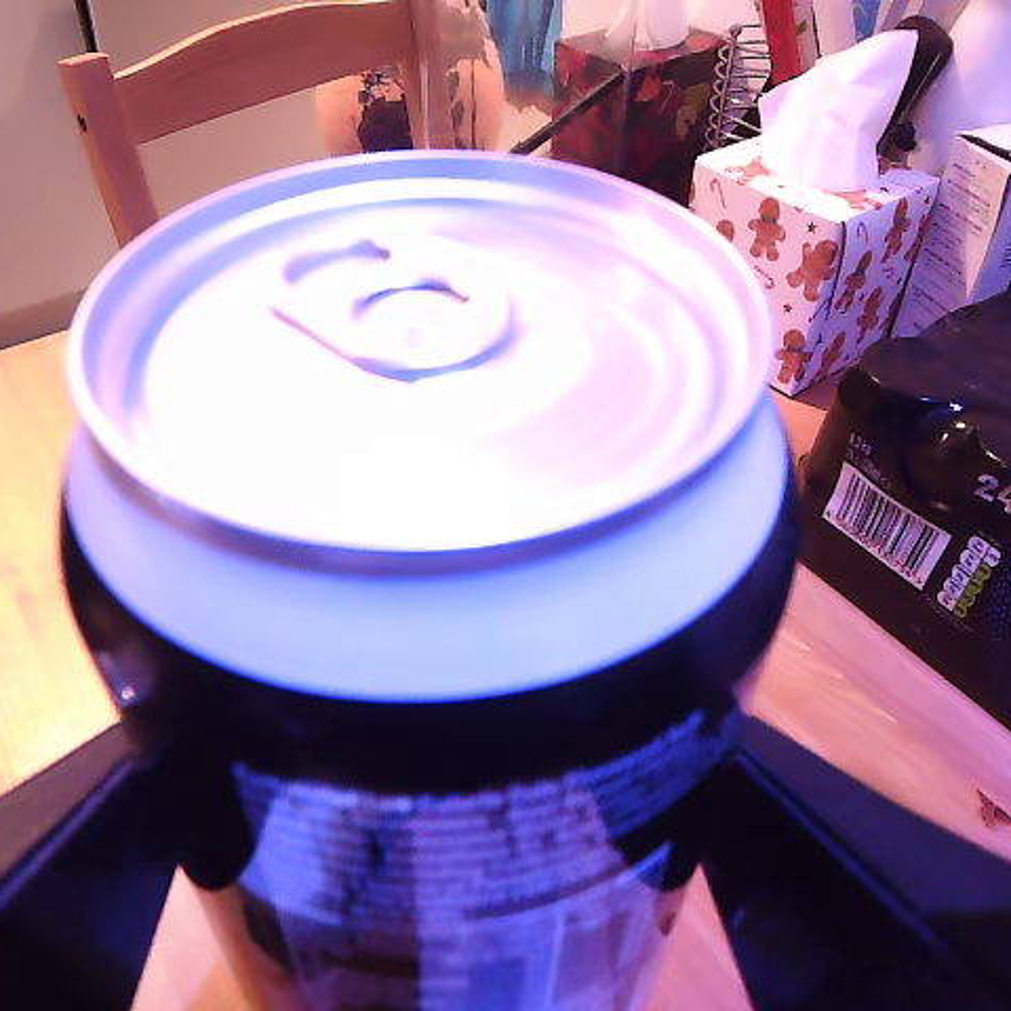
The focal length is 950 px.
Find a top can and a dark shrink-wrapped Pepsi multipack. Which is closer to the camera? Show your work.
Top can: pixel (415, 348), depth ≈ 7.0 cm
Dark shrink-wrapped Pepsi multipack: pixel (944, 462), depth ≈ 42.0 cm
Depths: 7.0 < 42.0
Closer: top can
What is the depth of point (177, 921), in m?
0.384
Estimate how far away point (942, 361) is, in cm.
44.6
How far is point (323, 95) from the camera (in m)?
1.170
